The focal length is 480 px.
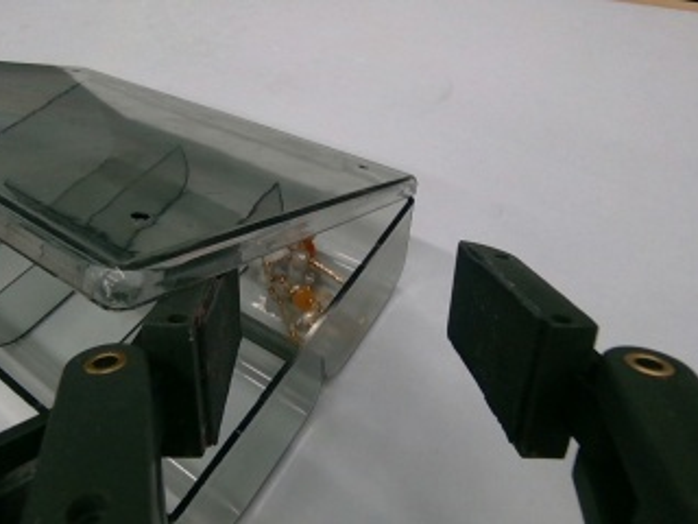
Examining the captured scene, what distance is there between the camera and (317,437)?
0.516ft

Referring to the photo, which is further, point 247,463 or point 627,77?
point 627,77

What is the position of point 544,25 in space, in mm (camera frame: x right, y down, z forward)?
(133, -163, 337)

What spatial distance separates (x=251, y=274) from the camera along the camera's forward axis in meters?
0.20

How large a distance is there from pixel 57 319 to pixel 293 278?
0.10m

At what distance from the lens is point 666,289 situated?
0.638 ft

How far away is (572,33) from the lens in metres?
0.33

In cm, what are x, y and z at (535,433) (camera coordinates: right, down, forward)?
(3.0, 2.7, 7.8)

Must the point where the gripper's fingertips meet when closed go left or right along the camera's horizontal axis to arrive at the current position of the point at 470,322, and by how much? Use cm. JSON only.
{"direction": "right", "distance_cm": 2.5}

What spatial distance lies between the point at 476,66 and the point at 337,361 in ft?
0.74

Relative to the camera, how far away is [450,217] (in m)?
0.22

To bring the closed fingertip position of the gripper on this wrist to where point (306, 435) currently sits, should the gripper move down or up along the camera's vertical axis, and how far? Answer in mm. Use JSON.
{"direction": "down", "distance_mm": 52}

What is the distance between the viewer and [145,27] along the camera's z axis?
0.36m

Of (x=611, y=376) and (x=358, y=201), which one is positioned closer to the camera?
(x=611, y=376)

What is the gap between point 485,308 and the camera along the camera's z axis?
3.60 inches

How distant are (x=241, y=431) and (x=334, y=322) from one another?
0.04m

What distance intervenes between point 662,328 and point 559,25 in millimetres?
243

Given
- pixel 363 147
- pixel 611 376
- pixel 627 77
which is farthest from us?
pixel 627 77

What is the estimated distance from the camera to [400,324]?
0.18 metres

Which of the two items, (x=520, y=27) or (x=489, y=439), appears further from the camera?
(x=520, y=27)

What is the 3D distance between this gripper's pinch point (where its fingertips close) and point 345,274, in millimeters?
87

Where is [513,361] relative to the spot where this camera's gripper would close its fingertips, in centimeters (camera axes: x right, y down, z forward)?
(2.8, 1.0, -3.2)

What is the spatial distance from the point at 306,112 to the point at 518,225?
138mm

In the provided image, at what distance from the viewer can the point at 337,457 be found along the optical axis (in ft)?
0.50

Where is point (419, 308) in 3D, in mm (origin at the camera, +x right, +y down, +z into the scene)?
(27, 18, 189)

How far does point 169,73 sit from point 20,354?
0.22 meters

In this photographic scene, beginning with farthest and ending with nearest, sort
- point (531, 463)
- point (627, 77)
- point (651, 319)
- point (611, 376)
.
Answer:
point (627, 77) > point (651, 319) > point (531, 463) > point (611, 376)
